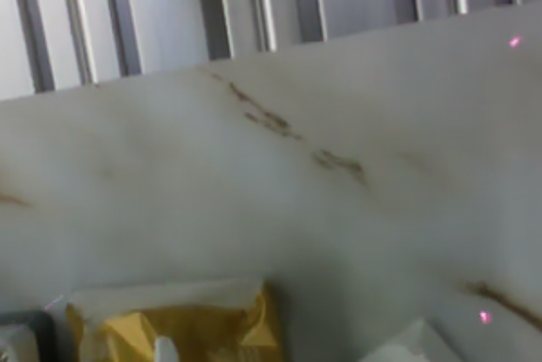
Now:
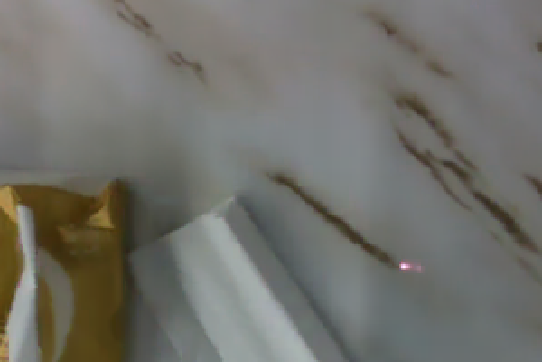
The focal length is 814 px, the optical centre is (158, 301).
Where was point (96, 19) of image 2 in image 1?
[221, 122]
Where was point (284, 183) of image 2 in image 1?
[485, 295]
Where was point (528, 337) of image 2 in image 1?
out of view
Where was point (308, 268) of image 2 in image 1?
out of view
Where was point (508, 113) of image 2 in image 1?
out of view
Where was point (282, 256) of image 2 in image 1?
out of view
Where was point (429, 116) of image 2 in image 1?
out of view
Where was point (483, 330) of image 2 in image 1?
out of view
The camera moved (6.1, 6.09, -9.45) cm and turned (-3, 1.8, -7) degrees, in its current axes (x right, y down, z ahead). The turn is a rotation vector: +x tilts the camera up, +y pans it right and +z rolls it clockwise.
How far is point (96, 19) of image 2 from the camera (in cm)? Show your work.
Match in image 1: (221, 122)
Lens distortion: small
Without the rotation = (221, 122) rotated by (3, -1.8, 7) degrees = (220, 85)
Disparity in x = 220 − 96 = 124 px
Pixels from centre = 220 − 158 = 62 px
Depth = (focal length × move right − pixels from centre × move ahead) ÷ disparity = (814 × 6.1 − 62 × (-9.45)) ÷ 124 = (4965.4 − (-585.9)) ÷ 124 = 5551.3 ÷ 124 = 44.8 cm
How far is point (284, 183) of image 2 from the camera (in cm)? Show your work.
Match in image 1: (485, 295)
Lens distortion: small
Without the rotation = (485, 295) rotated by (3, -1.8, 7) degrees = (457, 291)
Disparity in x = 457 − 284 = 173 px
Pixels from centre = 457 − 158 = 299 px
Depth = (focal length × move right − pixels from centre × move ahead) ÷ disparity = (814 × 6.1 − 299 × (-9.45)) ÷ 173 = (4965.4 − (-2825.55)) ÷ 173 = 7790.95 ÷ 173 = 45.0 cm
